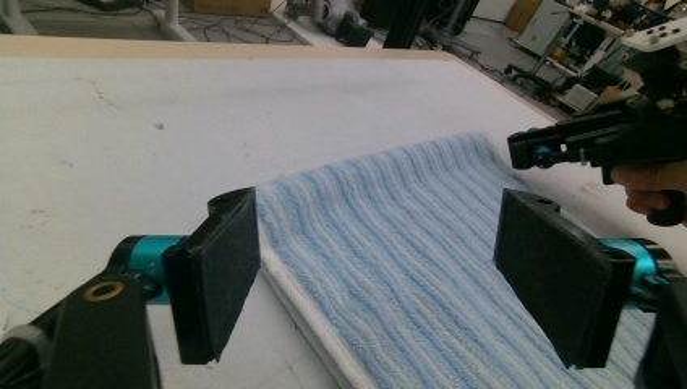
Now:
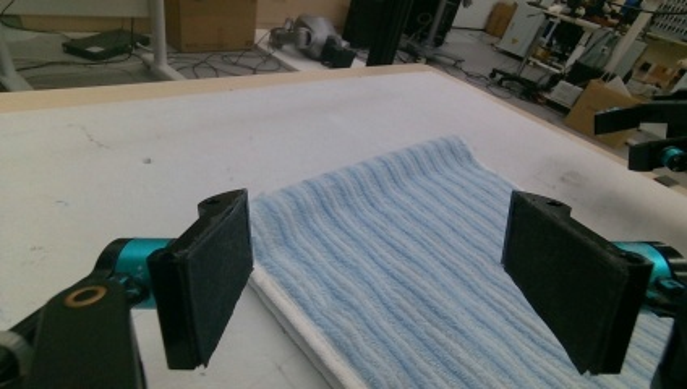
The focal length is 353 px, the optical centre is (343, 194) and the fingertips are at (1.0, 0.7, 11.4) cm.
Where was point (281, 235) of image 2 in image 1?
[298, 223]
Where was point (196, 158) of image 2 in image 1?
[211, 128]
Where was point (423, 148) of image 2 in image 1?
[448, 142]
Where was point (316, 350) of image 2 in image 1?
[331, 353]
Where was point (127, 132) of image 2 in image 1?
[138, 92]
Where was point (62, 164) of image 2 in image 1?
[68, 120]
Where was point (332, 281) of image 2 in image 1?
[350, 278]
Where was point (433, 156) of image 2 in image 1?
[457, 152]
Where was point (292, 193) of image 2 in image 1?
[313, 178]
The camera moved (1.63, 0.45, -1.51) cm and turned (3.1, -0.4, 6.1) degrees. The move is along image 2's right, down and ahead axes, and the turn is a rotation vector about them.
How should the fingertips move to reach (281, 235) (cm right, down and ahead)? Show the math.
Same point in image 1: (298, 223)
Lens distortion: small
Without the rotation = (298, 223) rotated by (-3.1, 0.4, -6.1) degrees = (305, 247)
Shift in x = 305 - 281 = 24 px
Pixels from centre = 305 - 343 = -38 px
Depth = (focal length * move right - pixels from centre * move ahead) / shift = (353 * 1.63 - (-38) * (-1.51)) / 24 = (575.39 - 57.38) / 24 = 518.01 / 24 = 21.6 cm
Right of the camera = (x - centre x) * depth / focal length = (281 - 343) * 21.6 / 353 = -3.8 cm
Down from the camera = (y - centre y) * depth / focal length = (235 - 194) * 21.6 / 353 = 2.5 cm
Offset = (right, down, depth) - fingertips = (-3.8, 2.5, 21.6) - (1.0, 0.7, 11.4) = (-4.8, 1.8, 10.2) cm
Between the fingers? no
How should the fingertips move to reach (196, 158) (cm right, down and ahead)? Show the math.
Same point in image 1: (211, 128)
Lens distortion: small
Without the rotation = (211, 128) rotated by (-3.1, 0.4, -6.1) degrees = (210, 162)
Shift in x = 210 - 196 = 14 px
Pixels from centre = 210 - 343 = -133 px
Depth = (focal length * move right - pixels from centre * move ahead) / shift = (353 * 1.63 - (-133) * (-1.51)) / 14 = (575.39 - 200.83) / 14 = 374.56 / 14 = 26.8 cm
Right of the camera = (x - centre x) * depth / focal length = (196 - 343) * 26.8 / 353 = -11.2 cm
Down from the camera = (y - centre y) * depth / focal length = (158 - 194) * 26.8 / 353 = -2.7 cm
Offset = (right, down, depth) - fingertips = (-11.2, -2.7, 26.8) - (1.0, 0.7, 11.4) = (-12.2, -3.4, 15.4) cm
Between the fingers? no
